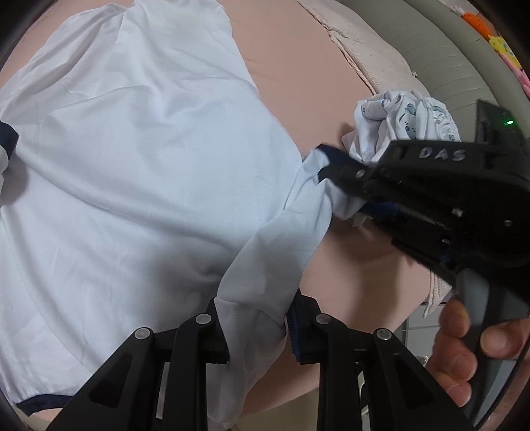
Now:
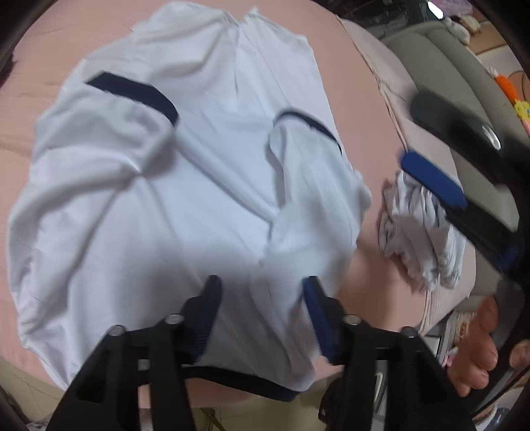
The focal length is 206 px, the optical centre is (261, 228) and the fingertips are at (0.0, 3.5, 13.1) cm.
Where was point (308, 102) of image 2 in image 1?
[211, 56]
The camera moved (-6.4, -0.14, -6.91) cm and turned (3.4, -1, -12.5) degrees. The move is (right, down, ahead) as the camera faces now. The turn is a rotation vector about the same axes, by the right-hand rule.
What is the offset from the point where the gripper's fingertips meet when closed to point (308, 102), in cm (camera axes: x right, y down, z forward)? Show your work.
Match in image 1: (211, 56)
Lens distortion: too large to triangulate
Depth by eye: about 20.4 cm
Right of the camera: about 5.5 cm
Down from the camera: about -14.8 cm
From the fingertips = (right, down, depth) - fingertips = (5.5, -14.8, 20.4) - (0.0, 3.5, 13.1) = (5.5, -18.3, 7.3) cm
If I closed now, would that point be between the fingertips? no
